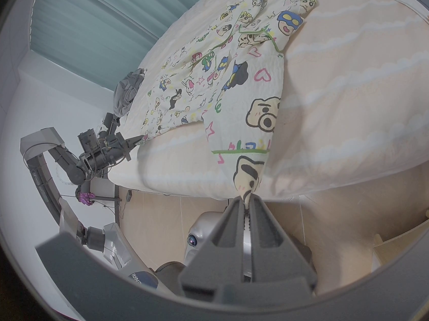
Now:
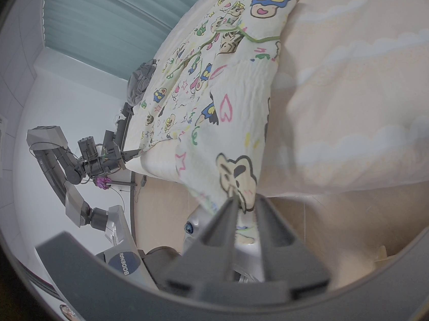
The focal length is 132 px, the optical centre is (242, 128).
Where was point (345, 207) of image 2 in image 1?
[338, 203]
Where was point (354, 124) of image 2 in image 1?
[352, 131]
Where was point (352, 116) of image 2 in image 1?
[350, 126]
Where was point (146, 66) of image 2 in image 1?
[133, 76]
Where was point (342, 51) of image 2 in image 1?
[340, 78]
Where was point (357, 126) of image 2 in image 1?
[354, 133]
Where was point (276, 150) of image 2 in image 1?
[297, 154]
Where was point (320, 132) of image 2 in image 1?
[329, 138]
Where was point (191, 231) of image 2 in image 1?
[194, 244]
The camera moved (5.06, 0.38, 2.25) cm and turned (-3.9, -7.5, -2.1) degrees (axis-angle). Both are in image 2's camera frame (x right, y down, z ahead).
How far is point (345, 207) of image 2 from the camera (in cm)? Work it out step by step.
In image 1: (338, 203)
Lens distortion: too large to triangulate
Depth ≈ 34.4 cm
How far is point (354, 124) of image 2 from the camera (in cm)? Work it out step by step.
In image 1: (352, 131)
Lens distortion: too large to triangulate
Depth ≈ 7.8 cm
